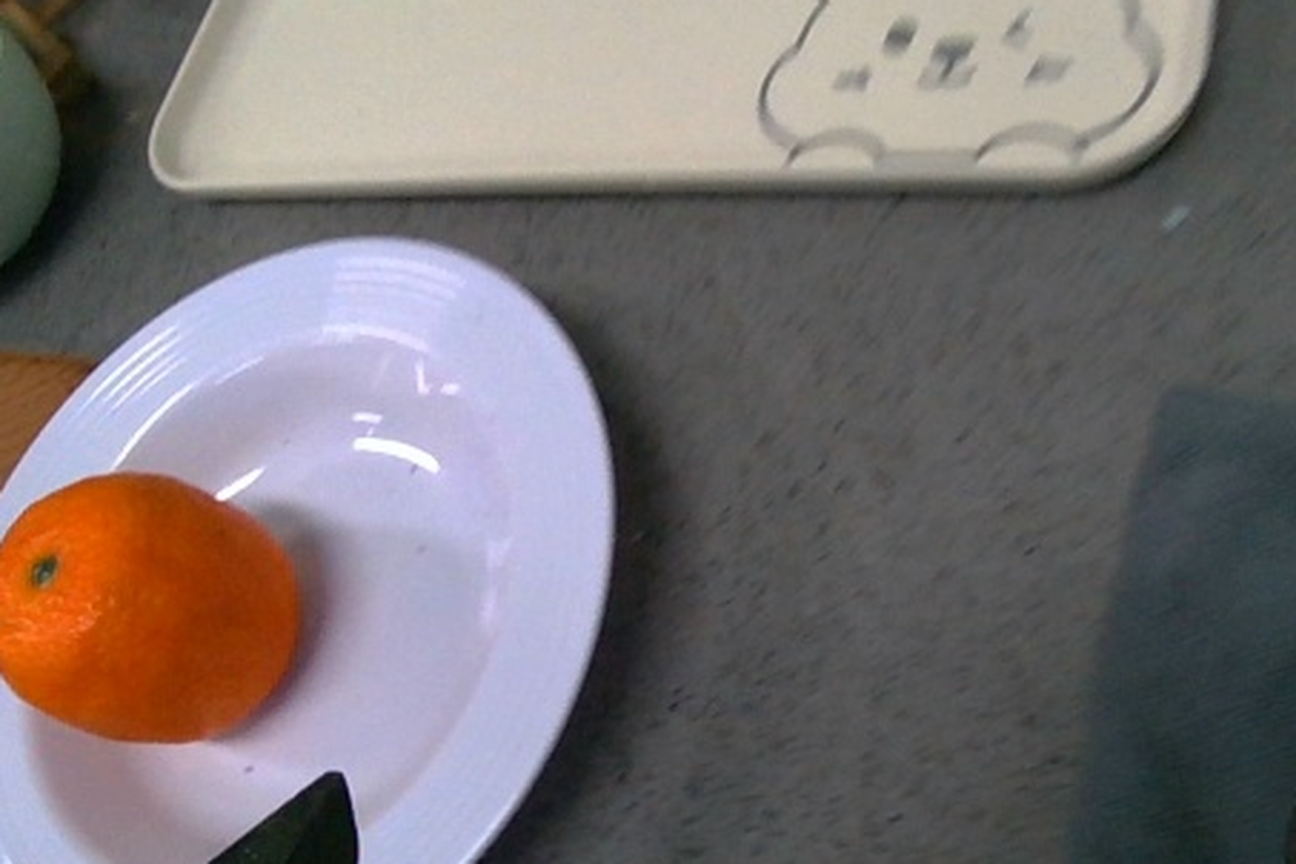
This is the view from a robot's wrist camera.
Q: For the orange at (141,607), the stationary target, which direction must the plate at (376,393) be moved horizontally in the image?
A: left
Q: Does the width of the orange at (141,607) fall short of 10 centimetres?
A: yep
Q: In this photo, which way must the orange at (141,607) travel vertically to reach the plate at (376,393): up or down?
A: up
